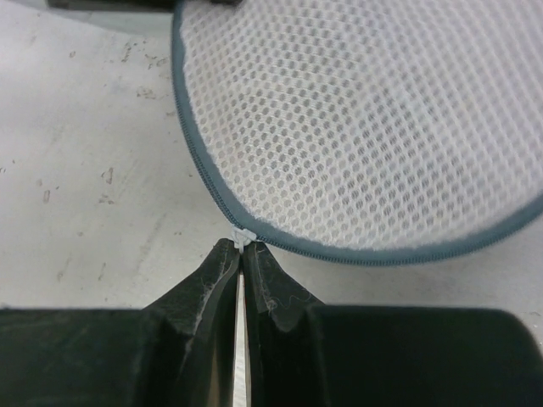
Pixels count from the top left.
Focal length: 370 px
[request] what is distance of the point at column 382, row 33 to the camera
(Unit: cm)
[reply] 13.6 centimeters from the camera.
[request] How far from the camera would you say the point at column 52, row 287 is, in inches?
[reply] Around 10.9 inches.
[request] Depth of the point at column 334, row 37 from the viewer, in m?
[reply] I'd say 0.139 meters.
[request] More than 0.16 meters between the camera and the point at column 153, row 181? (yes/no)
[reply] Yes.
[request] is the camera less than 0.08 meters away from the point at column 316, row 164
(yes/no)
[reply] No.
